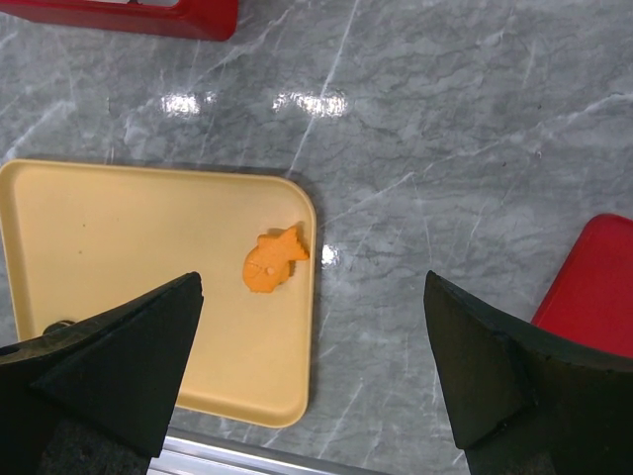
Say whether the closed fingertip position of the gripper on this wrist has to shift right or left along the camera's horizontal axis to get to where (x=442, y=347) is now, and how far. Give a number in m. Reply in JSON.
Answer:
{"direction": "right", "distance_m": 0.044}

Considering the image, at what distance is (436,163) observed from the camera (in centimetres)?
27.6

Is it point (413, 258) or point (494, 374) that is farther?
point (413, 258)

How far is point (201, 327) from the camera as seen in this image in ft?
1.148

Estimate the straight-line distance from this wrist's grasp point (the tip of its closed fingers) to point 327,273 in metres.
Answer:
0.165

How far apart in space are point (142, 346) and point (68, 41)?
13.17 inches

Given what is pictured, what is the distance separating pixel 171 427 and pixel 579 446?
1.364 feet

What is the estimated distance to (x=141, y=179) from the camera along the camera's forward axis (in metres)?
0.330

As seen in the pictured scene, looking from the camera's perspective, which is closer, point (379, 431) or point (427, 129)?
point (427, 129)

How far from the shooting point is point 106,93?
324 millimetres

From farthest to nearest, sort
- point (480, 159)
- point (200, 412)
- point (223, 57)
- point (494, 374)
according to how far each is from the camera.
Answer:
point (200, 412)
point (223, 57)
point (480, 159)
point (494, 374)

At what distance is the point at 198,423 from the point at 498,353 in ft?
1.224

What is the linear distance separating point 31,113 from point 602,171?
18.15 inches

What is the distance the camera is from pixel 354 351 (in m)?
0.323

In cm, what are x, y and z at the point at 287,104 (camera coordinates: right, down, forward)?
(-2.7, -9.8, 29.1)

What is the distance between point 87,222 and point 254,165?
17.4 centimetres

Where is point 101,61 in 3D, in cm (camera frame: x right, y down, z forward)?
(-18.4, -14.4, 31.9)

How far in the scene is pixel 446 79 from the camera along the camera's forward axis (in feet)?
0.862

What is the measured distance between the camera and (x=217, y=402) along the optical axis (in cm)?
36.3

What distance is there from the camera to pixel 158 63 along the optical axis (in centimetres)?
30.7

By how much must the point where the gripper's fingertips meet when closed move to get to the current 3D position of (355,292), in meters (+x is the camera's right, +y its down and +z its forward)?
(0.031, 0.027, 0.162)

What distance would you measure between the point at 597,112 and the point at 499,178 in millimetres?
70

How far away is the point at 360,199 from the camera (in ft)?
0.965

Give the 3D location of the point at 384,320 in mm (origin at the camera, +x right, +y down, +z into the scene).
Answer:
(48, 68, 311)

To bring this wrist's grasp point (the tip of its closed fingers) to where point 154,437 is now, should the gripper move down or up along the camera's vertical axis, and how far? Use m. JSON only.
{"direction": "down", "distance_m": 0.039}

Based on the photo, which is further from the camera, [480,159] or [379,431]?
[379,431]

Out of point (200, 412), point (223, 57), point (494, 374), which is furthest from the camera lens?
point (200, 412)
